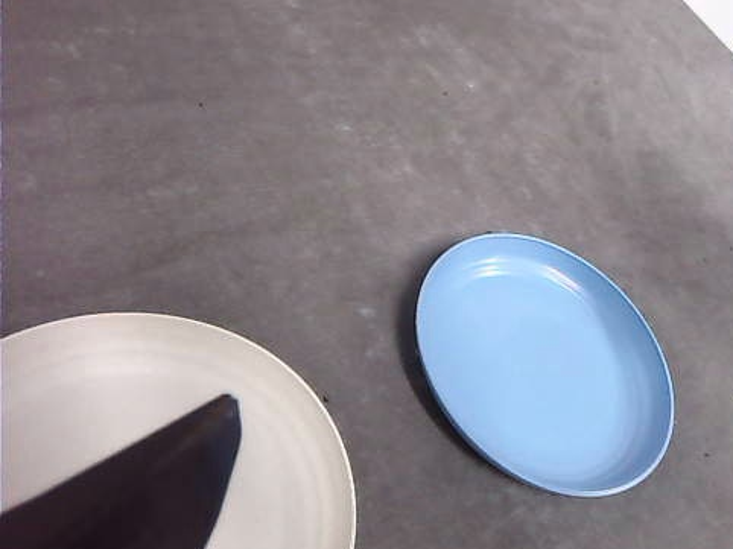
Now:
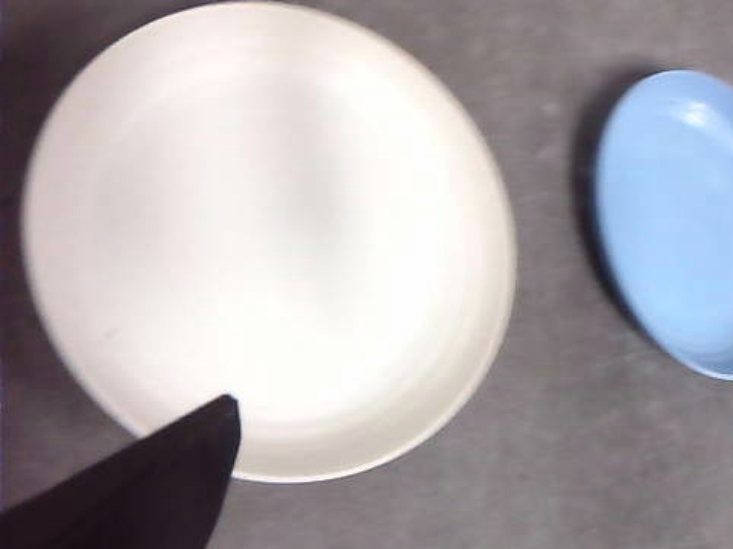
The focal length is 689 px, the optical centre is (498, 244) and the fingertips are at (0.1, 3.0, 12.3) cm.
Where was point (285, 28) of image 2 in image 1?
[83, 336]
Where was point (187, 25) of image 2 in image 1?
out of view
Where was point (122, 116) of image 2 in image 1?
out of view
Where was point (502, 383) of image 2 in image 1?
out of view
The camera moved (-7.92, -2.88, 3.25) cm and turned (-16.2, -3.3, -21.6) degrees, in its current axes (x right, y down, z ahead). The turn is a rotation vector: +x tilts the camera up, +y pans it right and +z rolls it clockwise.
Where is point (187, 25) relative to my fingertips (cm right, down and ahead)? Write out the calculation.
Match in image 1: out of view, so can't triangulate
Depth ≈ 28.1 cm
Right of the camera = (x - centre x) · depth / focal length = (187 - 498) · 28.1 / 689 = -12.7 cm
Down from the camera = (y - centre y) · depth / focal length = (25 - 244) · 28.1 / 689 = -8.9 cm
Offset = (right, down, depth) - fingertips = (-12.7, -8.9, 28.1) - (0.1, 3.0, 12.3) = (-12.8, -11.9, 15.8) cm
Between the fingers? no
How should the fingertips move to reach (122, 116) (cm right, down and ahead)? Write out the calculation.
Match in image 1: out of view, so can't triangulate
Depth ≈ 27.3 cm
Right of the camera = (x - centre x) · depth / focal length = (122 - 498) · 27.3 / 689 = -14.9 cm
Down from the camera = (y - centre y) · depth / focal length = (116 - 244) · 27.3 / 689 = -5.1 cm
Offset = (right, down, depth) - fingertips = (-14.9, -5.1, 27.3) - (0.1, 3.0, 12.3) = (-15.0, -8.1, 15.0) cm
Between the fingers? no
